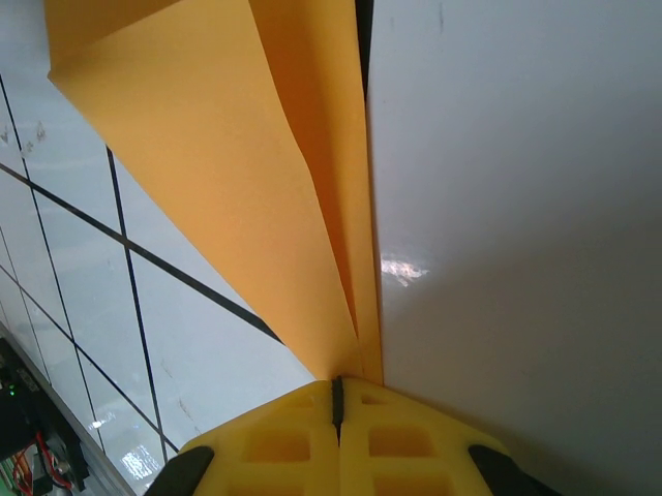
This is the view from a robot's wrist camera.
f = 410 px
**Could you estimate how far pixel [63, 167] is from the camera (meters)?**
0.167

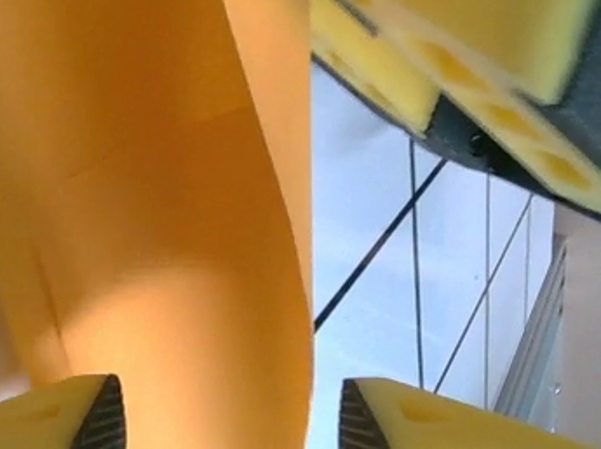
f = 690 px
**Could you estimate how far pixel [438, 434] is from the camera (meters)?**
0.077

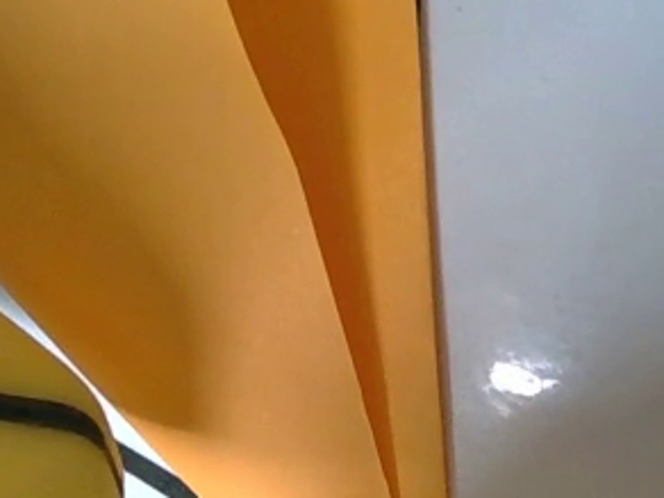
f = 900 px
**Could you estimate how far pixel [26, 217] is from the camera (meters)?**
0.090

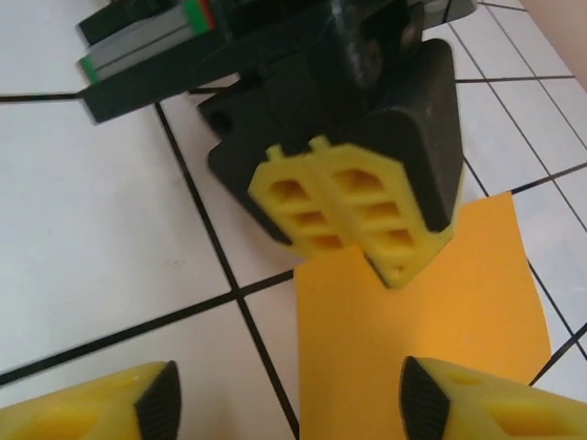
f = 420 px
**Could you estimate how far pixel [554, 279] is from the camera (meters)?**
0.278

